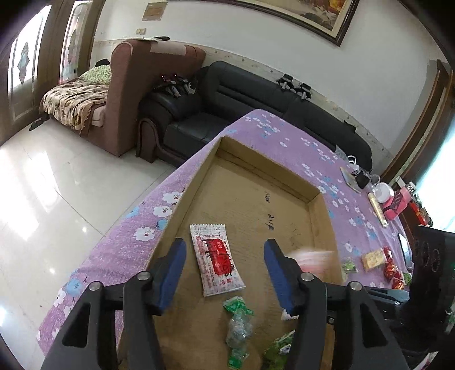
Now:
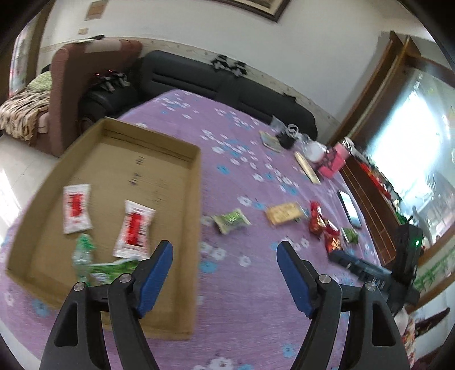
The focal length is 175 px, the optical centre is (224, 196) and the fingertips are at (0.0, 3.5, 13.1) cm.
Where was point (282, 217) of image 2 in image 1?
[373, 264]
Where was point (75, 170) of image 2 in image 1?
[195, 200]
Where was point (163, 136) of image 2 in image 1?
[290, 173]
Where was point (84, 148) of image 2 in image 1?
[203, 172]
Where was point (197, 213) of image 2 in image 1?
[338, 265]
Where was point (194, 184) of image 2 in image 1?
[324, 232]
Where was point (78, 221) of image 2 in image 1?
[228, 280]
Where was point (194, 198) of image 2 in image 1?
[329, 247]
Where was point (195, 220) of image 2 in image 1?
[336, 273]
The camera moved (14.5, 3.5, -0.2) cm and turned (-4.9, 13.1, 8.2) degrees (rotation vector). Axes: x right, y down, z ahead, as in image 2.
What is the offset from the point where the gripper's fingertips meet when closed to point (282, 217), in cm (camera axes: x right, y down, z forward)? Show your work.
Match in image 1: (373, 264)
Lens distortion: too large to triangulate
Estimated depth ≈ 31.2 cm
Right of the camera ≈ 10.8 cm
Down from the camera ≈ 4.1 cm
From the fingertips = (right, down, depth) - fingertips = (10.8, 4.1, 31.2) - (0.0, 3.5, 13.1) = (10.8, 0.6, 18.1) cm
Between the fingers? no
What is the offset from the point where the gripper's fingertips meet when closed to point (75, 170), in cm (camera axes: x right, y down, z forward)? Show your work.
Match in image 1: (195, 200)
Lens distortion: too large to triangulate
Estimated depth ≈ 18.9 cm
Right of the camera ≈ -22.4 cm
Down from the camera ≈ -3.8 cm
From the fingertips = (right, down, depth) - fingertips = (-22.4, -3.8, 18.9) - (0.0, 3.5, 13.1) = (-22.4, -7.3, 5.8) cm
Between the fingers? no
